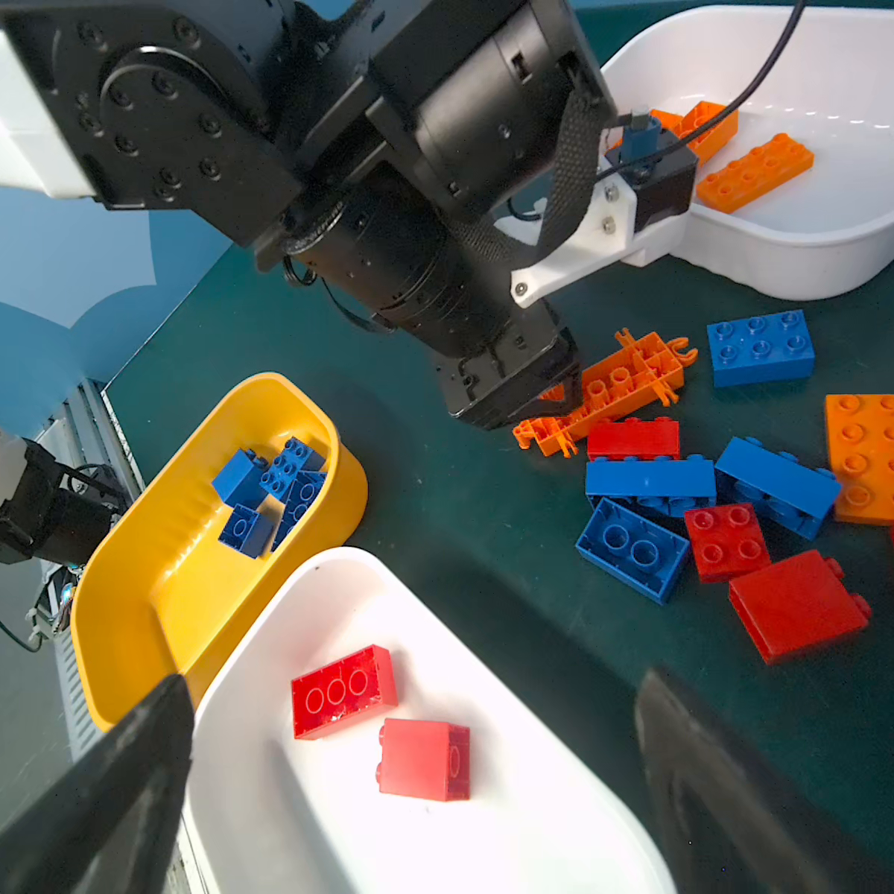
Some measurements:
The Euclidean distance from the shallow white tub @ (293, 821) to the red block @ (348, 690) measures 8 centimetres.
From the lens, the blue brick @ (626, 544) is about 27 centimetres away.
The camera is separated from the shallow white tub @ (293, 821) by 30 centimetres.
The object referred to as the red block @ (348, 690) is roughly 7 centimetres long.
